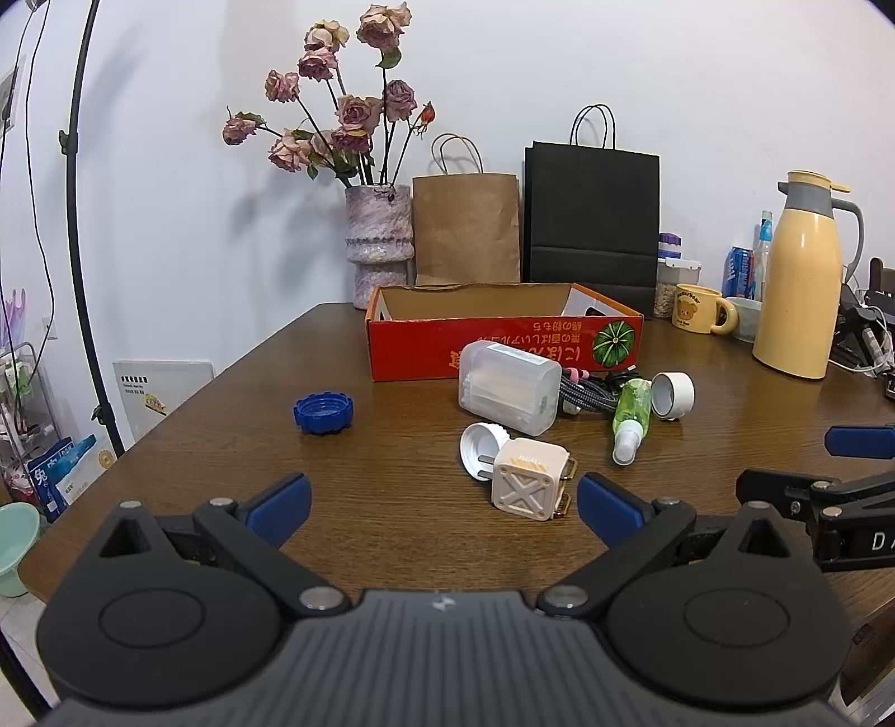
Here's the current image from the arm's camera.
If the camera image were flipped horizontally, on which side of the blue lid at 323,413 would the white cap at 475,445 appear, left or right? left
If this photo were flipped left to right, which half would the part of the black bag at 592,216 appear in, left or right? left
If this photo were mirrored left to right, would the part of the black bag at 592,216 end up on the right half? no
